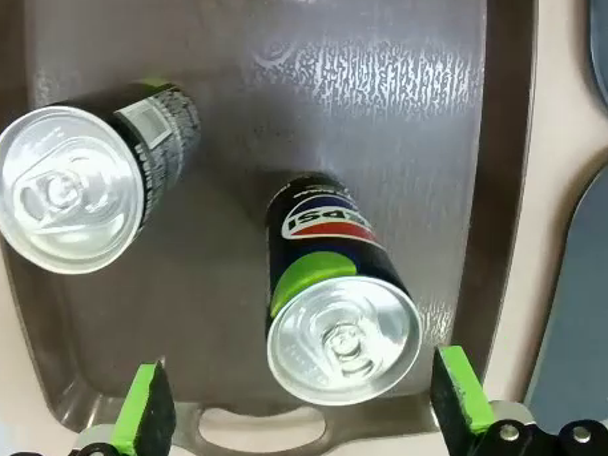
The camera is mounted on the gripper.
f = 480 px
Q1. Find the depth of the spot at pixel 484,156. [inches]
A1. 10.2

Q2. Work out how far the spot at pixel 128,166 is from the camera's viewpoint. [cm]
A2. 13.1

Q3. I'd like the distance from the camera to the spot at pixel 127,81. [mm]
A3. 232

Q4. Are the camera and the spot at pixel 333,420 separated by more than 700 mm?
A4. no

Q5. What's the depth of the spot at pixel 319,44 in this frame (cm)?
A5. 23.3

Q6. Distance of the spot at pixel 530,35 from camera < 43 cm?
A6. yes

